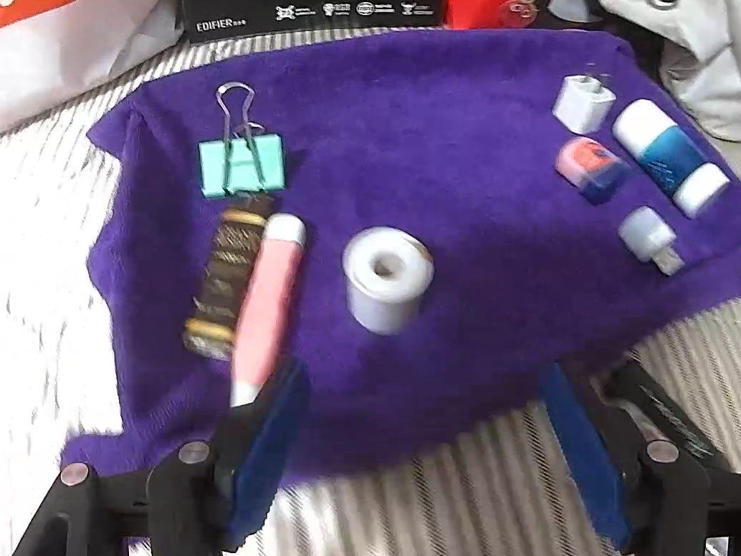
Q: Tell me if the white tape roll seen at (389,269) would slide into a 10 millimeters opening without touching the sides. True or false?
A: false
Q: Which one is farther, camera-wise: the white tape roll seen at (389,269) or the purple towel seen at (436,136)?
A: purple towel
